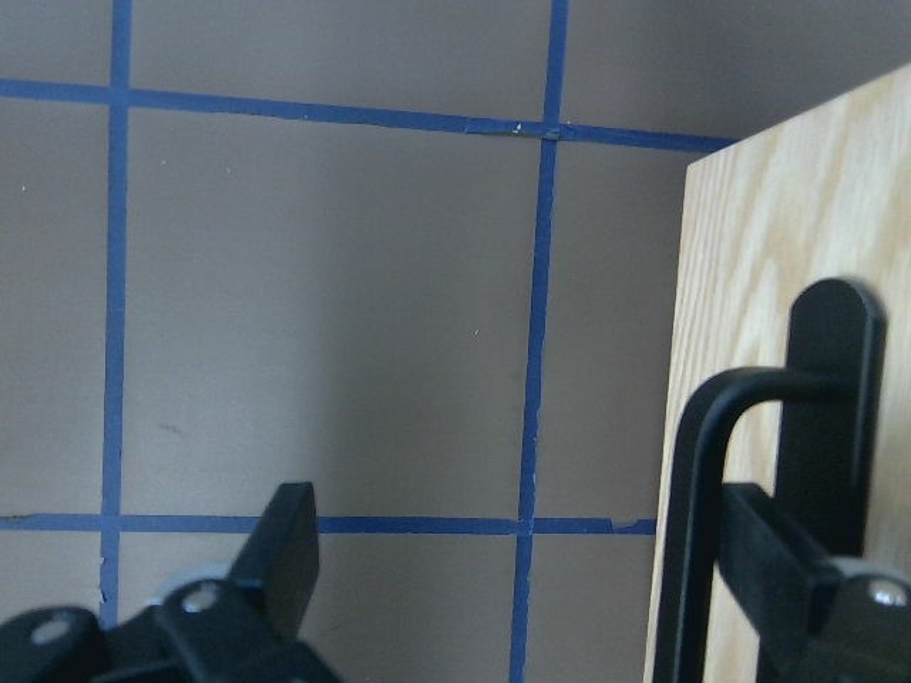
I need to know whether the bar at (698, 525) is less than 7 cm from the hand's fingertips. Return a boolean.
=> true
